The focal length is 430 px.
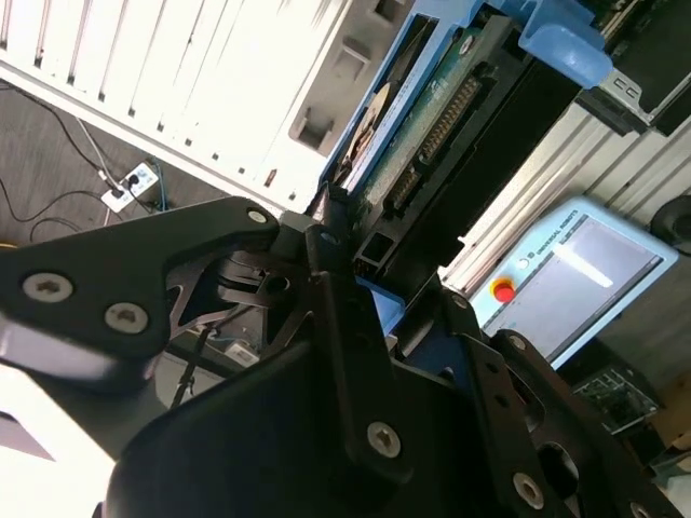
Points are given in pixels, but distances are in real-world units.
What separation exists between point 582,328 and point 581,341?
1.19 inches

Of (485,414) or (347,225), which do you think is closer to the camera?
(485,414)

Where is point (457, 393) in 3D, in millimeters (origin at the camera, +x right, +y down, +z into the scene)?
(25, 29, 92)

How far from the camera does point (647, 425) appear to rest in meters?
2.01

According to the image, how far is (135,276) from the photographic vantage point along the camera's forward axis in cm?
7.6

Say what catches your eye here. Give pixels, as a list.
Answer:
- disk (380, 111)

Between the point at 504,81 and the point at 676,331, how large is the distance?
7.488ft

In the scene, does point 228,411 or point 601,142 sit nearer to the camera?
point 228,411

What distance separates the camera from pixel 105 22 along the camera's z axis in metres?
0.51

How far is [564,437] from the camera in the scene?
96 millimetres

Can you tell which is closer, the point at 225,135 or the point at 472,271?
the point at 225,135

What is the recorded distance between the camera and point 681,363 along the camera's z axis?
1.95 m

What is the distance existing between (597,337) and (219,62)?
1960mm

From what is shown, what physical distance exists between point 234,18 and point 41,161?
135.7 centimetres

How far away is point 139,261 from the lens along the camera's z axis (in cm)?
7.9

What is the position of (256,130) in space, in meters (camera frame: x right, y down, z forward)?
(-0.117, -0.171, 0.575)

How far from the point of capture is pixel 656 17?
0.47 metres

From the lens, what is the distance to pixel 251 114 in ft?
1.85
